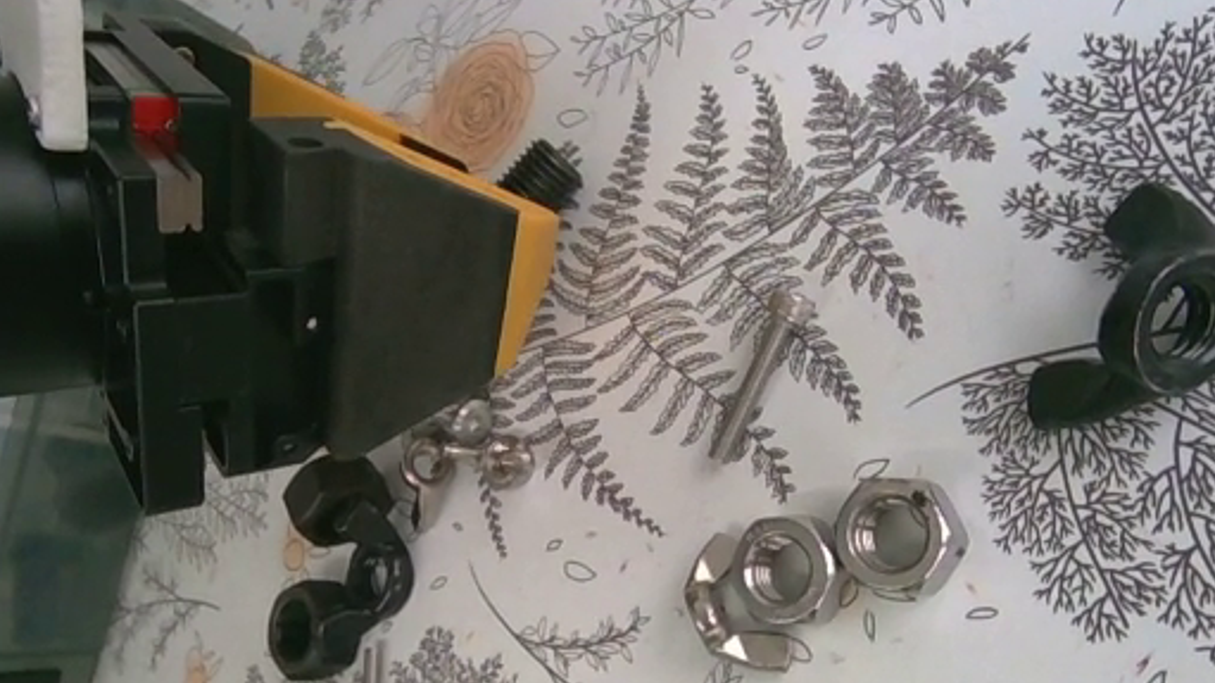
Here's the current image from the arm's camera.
Question: How wide should I open the fingers to get around the silvery nut seen at (899,579)? Round it.
Answer: Around 2cm.

Question: Which has the larger distance to the camera, the silvery nut seen at (899,579) or the silver screw seen at (788,308)?
Answer: The silver screw.

